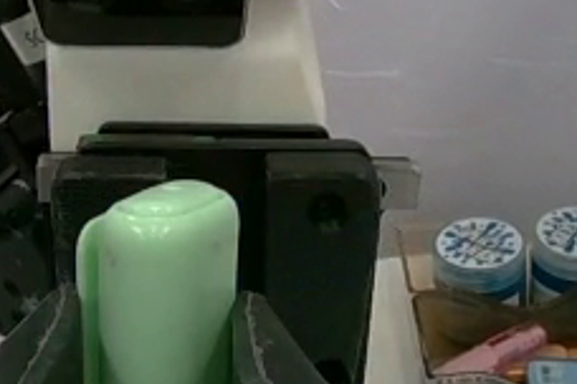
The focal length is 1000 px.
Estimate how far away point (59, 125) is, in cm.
21.3
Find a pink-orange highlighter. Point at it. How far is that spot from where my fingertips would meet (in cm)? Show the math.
Where the fingertips would meet: pixel (161, 315), depth ≈ 14.9 cm
Pink-orange highlighter: pixel (520, 342), depth ≈ 65.9 cm
Forward = object depth - fingertip depth = 65.9 - 14.9 = 51.0 cm
Right of the fingertips ≈ 21.7 cm
Down from the fingertips ≈ 7.5 cm
Total distance = √(forward² + right² + down²) = √(51.0² + 21.7² + 7.5²) = 55.9 cm
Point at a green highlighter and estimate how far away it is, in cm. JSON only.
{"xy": [160, 253], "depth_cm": 13.2}
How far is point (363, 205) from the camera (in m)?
0.19
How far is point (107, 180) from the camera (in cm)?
18.9
